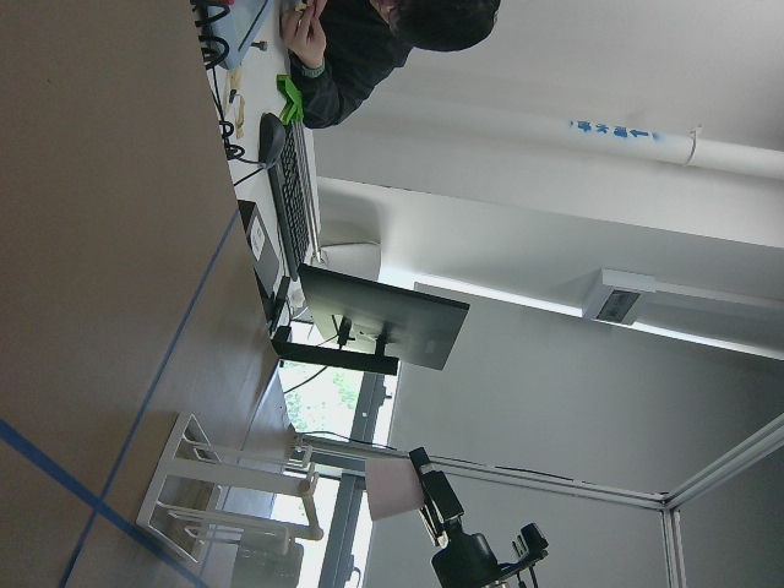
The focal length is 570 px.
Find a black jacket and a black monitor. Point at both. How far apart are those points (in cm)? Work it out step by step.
Black jacket: at (363, 52), depth ≈ 129.9 cm
Black monitor: at (385, 321), depth ≈ 115.4 cm
Gap across the image ≈ 61.1 cm
Depth gap = 129.9 - 115.4 = 14.5 cm
Total distance = √(gap across the image² + depth gap²) = √(61.1² + 14.5²) = 62.8 cm
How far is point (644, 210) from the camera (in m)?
2.354
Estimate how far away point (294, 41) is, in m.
1.113
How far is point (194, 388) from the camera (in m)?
0.712
